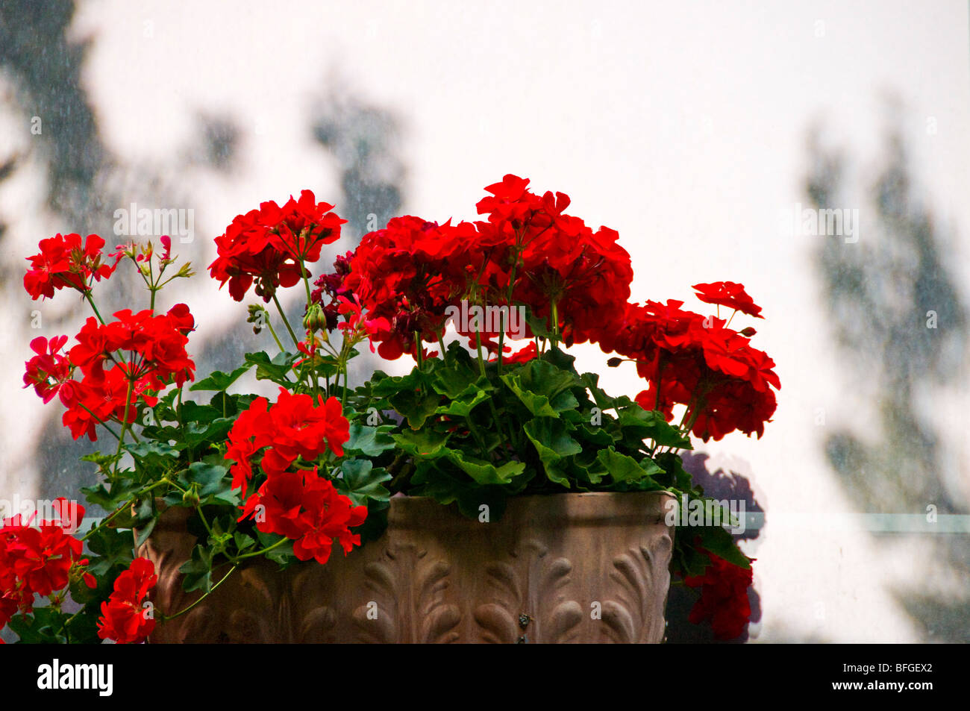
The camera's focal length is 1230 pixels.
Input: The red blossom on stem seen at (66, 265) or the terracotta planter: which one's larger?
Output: The terracotta planter
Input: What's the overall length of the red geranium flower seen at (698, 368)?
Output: ~0.147 m
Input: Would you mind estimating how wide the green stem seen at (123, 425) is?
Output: ~0.004 m
